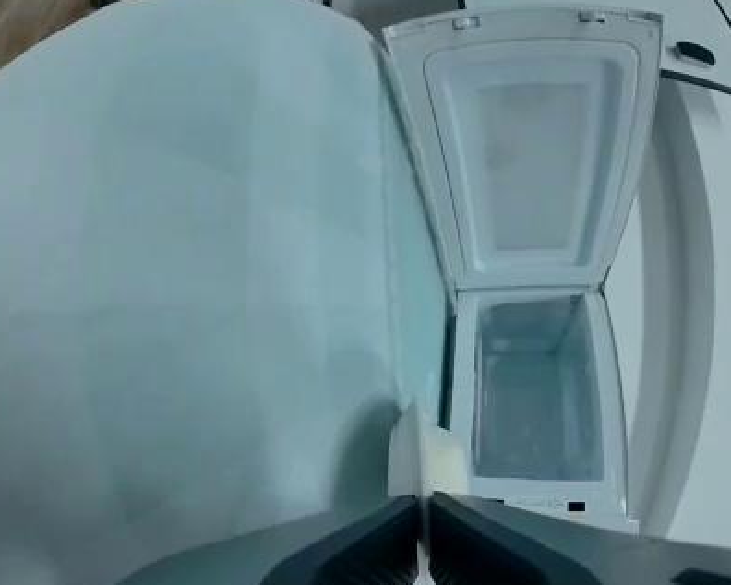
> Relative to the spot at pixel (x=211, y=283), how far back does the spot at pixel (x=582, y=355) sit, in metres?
The distance from the camera to the spot at pixel (x=582, y=355) minus the distance to the spot at pixel (x=211, y=283) comes out to 0.262 m.
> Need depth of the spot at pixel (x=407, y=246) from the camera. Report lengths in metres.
The scene depth at the spot at pixel (x=407, y=246) is 0.284 m.
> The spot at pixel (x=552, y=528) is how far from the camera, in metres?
The scene depth at the spot at pixel (x=552, y=528) is 0.048 m.
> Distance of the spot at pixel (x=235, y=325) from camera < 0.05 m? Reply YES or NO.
NO
